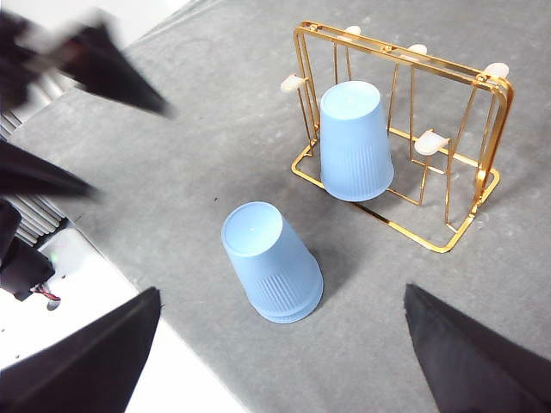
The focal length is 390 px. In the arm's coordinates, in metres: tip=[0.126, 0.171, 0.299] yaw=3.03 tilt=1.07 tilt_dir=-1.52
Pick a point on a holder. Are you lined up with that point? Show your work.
Holder: pixel (389, 48)
Going straight down, the gripper lands: below the picture
Offset right in the picture ≈ 0.072 m
Offset up in the picture ≈ 0.280 m
Picture right, in the arm's axes = (cos(yaw), sin(yaw)) = (cos(3.03), sin(3.03)) = (-0.994, 0.111)
Picture up, in the arm's axes = (-sin(yaw), cos(yaw)) = (-0.111, -0.994)
Move = offset right * picture right + offset up * picture up = 0.072 * (-0.994, 0.111) + 0.280 * (-0.111, -0.994) = (-0.103, -0.270) m
Target = tip + move = (0.126, 0.171) + (-0.103, -0.270) = (0.023, -0.099) m
Length of the move = sqrt((-0.103)^2 + (-0.270)^2) = 0.289 m
Lined up (within 0.02 m)? 0.289 >= 0.02, so no
